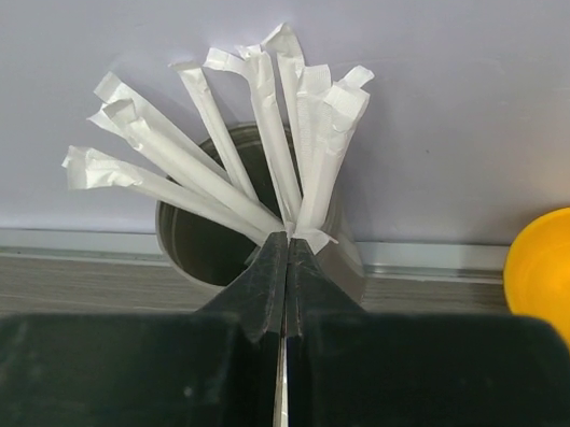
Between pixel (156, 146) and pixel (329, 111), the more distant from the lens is pixel (156, 146).
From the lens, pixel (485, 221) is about 0.32m away.
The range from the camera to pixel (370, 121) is 0.23m.
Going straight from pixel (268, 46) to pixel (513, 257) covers 0.21m.
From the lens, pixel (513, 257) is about 0.28m away.
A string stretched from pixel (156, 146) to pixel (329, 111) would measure 0.10m.
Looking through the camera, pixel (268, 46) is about 0.19m away.
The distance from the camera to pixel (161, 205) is 0.24m.
